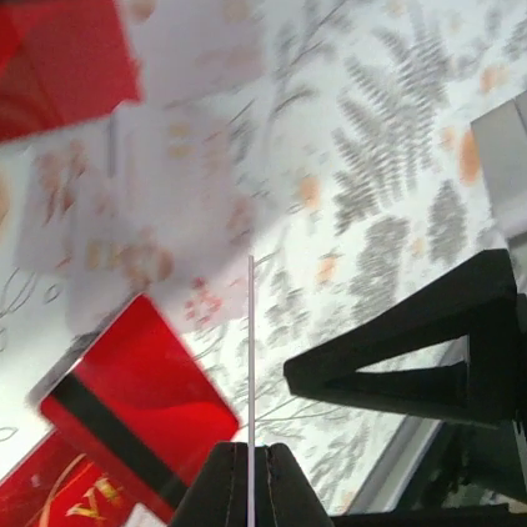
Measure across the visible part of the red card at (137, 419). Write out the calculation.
True size ≈ 5.4 cm
Opposite edges: (94, 460), (197, 366)
Size in pixels = √((197 - 94)² + (460 - 366)²) = 139 px
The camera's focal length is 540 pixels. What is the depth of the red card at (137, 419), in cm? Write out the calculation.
Depth = focal length · true size / size in pixels = 540 · 5.4 / 139 = 21.0 cm
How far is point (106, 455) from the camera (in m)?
0.198
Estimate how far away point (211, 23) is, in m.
0.208
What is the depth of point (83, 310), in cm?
18.5
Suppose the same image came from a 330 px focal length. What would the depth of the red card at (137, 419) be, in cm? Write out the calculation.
Depth = focal length · true size / size in pixels = 330 · 5.4 / 139 = 12.8 cm
